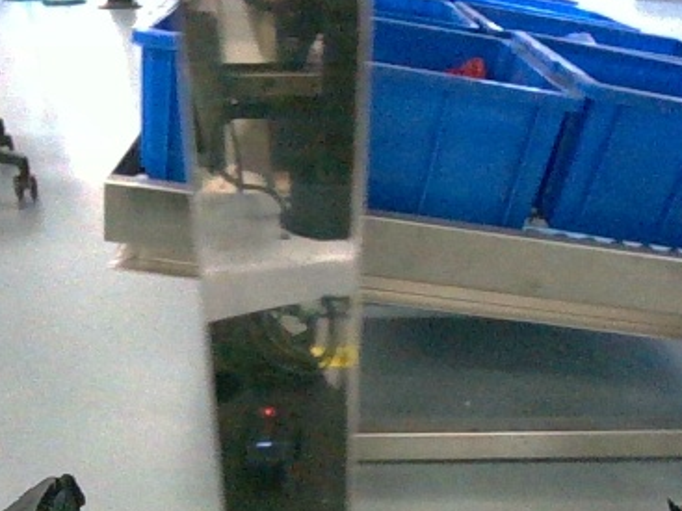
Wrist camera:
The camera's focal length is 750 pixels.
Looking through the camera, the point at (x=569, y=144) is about 87.5 centimetres away.
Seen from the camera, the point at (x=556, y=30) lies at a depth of 153.4 centimetres.
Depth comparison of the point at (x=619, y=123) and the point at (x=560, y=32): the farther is the point at (x=560, y=32).
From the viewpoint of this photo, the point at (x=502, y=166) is 85.9 centimetres away.
